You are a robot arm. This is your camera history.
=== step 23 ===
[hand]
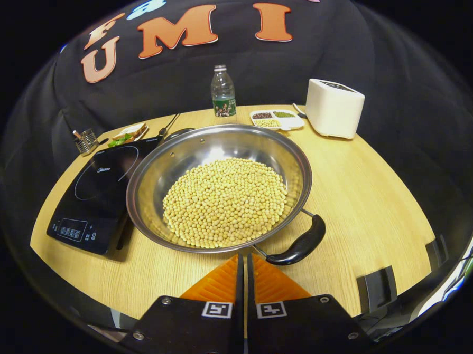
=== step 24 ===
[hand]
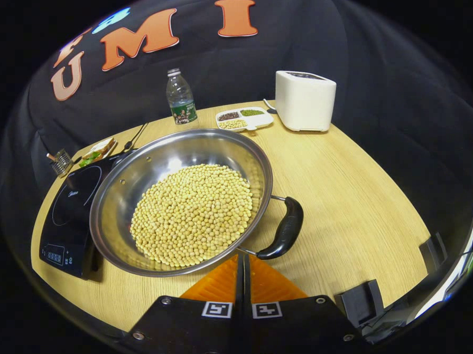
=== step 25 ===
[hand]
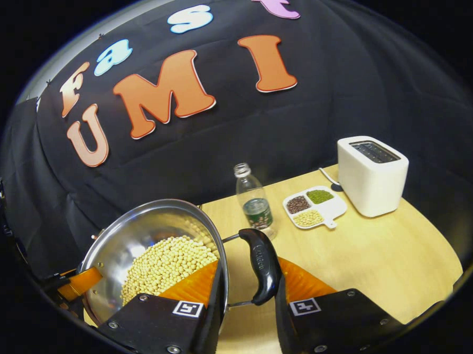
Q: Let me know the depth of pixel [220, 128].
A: In camera coordinates, pixel [220, 128] has a depth of 57 centimetres.
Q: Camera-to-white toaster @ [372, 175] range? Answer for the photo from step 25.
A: The distance from the camera to the white toaster @ [372, 175] comes out to 26 centimetres.
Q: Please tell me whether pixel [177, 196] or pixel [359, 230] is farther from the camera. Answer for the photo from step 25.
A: Of pixel [177, 196] and pixel [359, 230], the one farther from the camera is pixel [177, 196].
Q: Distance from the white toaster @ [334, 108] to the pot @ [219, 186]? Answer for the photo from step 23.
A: The actual distance between the pot @ [219, 186] and the white toaster @ [334, 108] is close to 34 centimetres.
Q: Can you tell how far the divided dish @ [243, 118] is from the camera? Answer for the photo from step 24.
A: From where the picture was taken, the divided dish @ [243, 118] is about 44 centimetres away.
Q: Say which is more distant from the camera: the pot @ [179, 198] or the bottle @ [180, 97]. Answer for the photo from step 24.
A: Checking the pot @ [179, 198] against the bottle @ [180, 97], the farther from the camera turns out to be the bottle.
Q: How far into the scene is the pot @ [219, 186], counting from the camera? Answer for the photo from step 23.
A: Looking through the camera, the pot @ [219, 186] is about 27 centimetres away.
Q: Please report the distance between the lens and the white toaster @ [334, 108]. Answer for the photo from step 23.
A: In camera coordinates, the white toaster @ [334, 108] has a depth of 33 centimetres.
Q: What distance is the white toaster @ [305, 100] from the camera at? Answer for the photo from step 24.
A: From the lens, the white toaster @ [305, 100] is about 31 centimetres away.
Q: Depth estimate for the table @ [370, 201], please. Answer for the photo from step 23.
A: The table @ [370, 201] appears at a camera distance of 23 centimetres.
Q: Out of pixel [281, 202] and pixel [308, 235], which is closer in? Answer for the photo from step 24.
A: Checking pixel [281, 202] against pixel [308, 235], the one with less depth is pixel [308, 235].
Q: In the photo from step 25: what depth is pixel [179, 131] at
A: Judging by eye, pixel [179, 131] is 57 centimetres from the camera.
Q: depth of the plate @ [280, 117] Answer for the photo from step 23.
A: Looking through the camera, the plate @ [280, 117] is about 49 centimetres away.
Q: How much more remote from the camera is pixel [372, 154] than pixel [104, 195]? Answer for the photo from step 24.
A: Relative to the camera, pixel [372, 154] is deeper than pixel [104, 195] by 41 centimetres.
